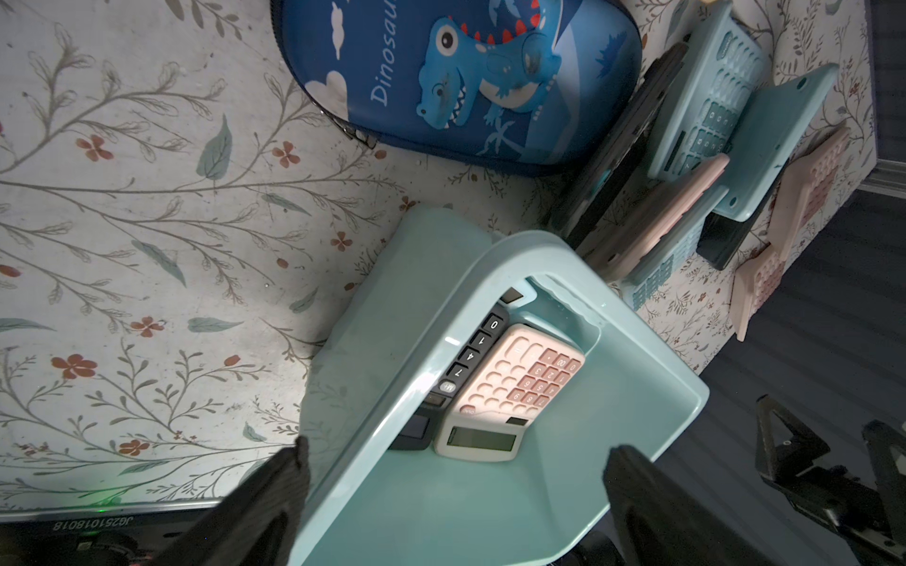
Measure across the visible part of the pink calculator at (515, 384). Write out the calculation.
Real size ~ 14.7 cm
Edge pixels: (461, 459), (551, 337)
Size in pixels = sqrt((551 - 461)**2 + (459 - 337)**2) = 152 px
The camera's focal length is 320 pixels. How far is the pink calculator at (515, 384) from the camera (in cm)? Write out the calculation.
Distance from the camera = focal length * real size / size in pixels = 320 * 14.7 / 152 = 30.9 cm
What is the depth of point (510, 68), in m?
0.184
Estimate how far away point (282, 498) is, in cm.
8.6
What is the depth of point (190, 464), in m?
0.267
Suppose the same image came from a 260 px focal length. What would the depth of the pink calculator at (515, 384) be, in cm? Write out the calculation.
Distance from the camera = focal length * real size / size in pixels = 260 * 14.7 / 152 = 25.1 cm
